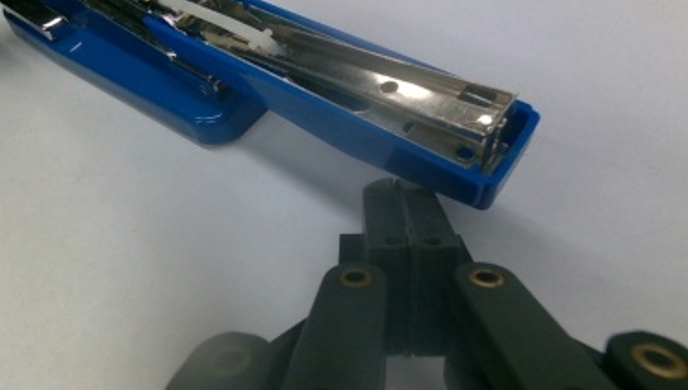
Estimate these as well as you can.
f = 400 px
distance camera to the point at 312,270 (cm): 11.1
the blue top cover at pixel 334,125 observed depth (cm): 10.0
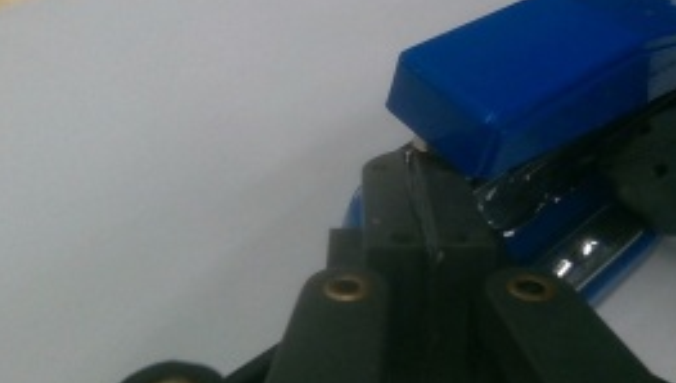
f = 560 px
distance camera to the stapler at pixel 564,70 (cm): 9.0
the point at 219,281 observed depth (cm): 13.8
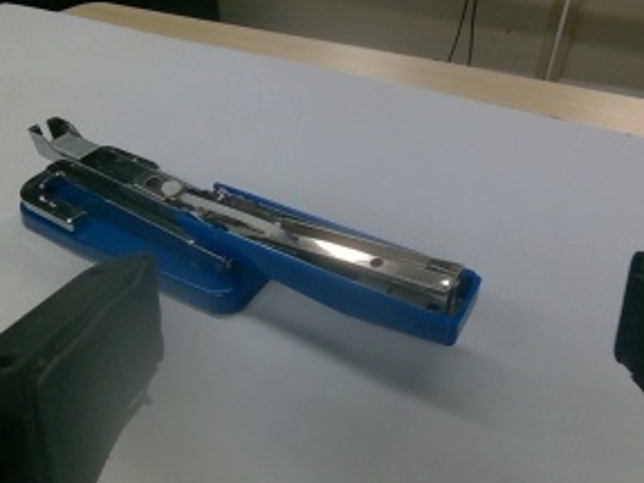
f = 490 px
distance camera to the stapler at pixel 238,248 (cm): 18.1
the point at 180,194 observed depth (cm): 20.0
